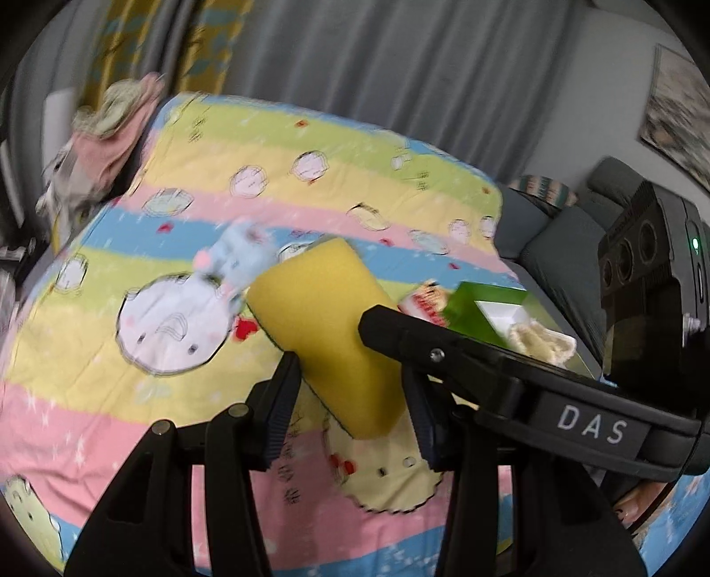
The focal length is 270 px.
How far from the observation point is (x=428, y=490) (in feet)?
0.644

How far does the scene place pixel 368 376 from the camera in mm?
112

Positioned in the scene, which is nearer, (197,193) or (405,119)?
(197,193)

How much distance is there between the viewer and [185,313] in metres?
0.267

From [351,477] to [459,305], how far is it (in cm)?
28.3

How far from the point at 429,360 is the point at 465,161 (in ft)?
4.498

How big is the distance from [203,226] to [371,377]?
0.412 m

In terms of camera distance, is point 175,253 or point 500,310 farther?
point 500,310

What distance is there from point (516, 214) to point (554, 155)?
2.386 feet

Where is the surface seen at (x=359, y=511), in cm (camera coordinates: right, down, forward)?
(0.3, 18.2, 17.1)

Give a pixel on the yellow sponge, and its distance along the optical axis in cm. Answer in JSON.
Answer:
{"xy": [320, 320], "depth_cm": 10.7}

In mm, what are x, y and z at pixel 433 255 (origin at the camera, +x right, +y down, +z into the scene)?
(170, -78, 577)

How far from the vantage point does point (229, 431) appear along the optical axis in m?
0.061

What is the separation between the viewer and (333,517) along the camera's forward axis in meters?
0.160

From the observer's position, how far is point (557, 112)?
0.971 meters

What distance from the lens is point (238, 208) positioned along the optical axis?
18.55 inches

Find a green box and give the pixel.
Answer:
[484, 306]

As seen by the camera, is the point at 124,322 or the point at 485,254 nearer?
the point at 124,322

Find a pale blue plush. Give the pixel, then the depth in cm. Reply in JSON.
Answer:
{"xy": [231, 262], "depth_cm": 27.9}

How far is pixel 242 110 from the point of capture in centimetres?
47.5

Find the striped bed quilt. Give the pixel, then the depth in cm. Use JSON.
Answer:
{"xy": [133, 400], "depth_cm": 17.2}
